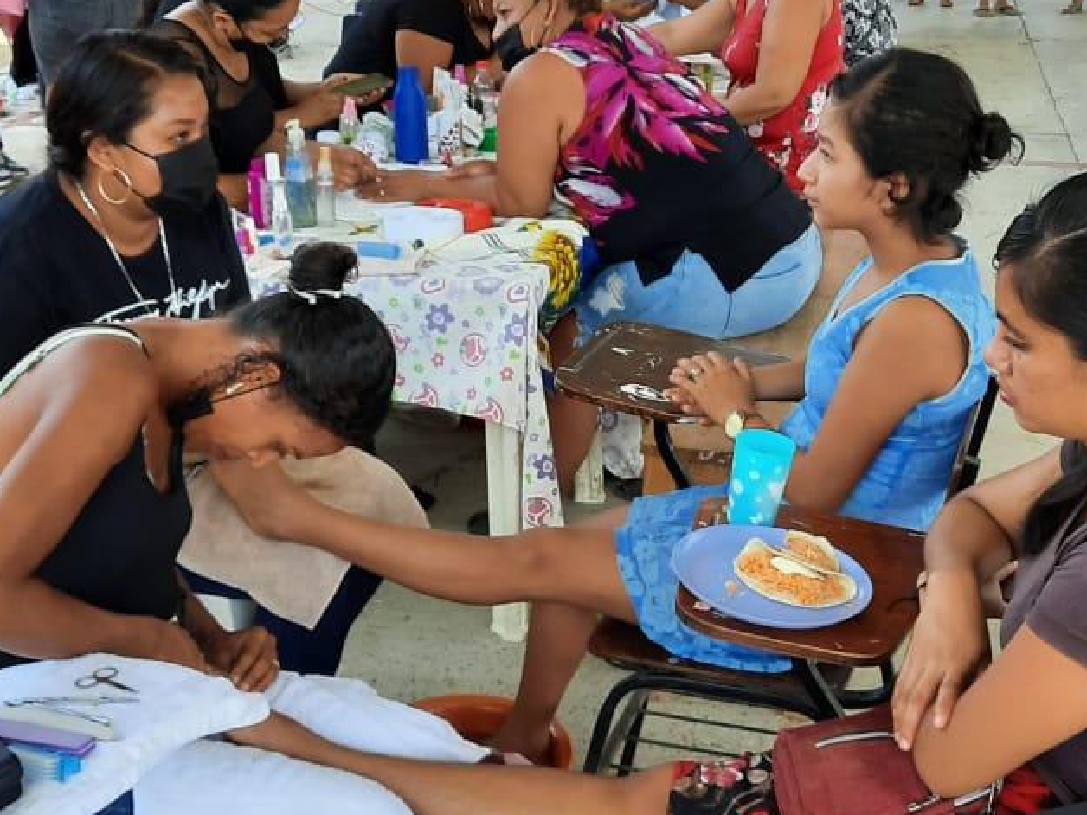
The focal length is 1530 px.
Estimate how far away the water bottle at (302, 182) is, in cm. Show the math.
Endpoints: (292, 120), (305, 228)
Physical size ~ 24.2 cm
Size in the image = sqrt((305 - 292)**2 + (228 - 120)**2) = 109 px
Distance = focal length * physical size / size in the image = 1530 * 24.2 / 109 = 339.7 cm
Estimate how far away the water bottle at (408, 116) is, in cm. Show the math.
Endpoints: (408, 66), (411, 166)
Physical size ~ 25.0 cm
Size in the image = sqrt((411 - 408)**2 + (166 - 66)**2) = 100 px
Distance = focal length * physical size / size in the image = 1530 * 25.0 / 100 = 382.5 cm
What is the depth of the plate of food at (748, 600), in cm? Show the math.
Endpoints: (673, 571), (872, 584)
Physical size ~ 26.5 cm
Size in the image = sqrt((872 - 673)**2 + (584 - 571)**2) = 199 px
Distance = focal length * physical size / size in the image = 1530 * 26.5 / 199 = 203.7 cm
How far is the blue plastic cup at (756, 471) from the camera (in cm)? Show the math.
Endpoints: (767, 428), (753, 526)
Physical size ~ 14.5 cm
Size in the image = sqrt((767 - 753)**2 + (526 - 428)**2) = 99 px
Distance = focal length * physical size / size in the image = 1530 * 14.5 / 99 = 224.1 cm
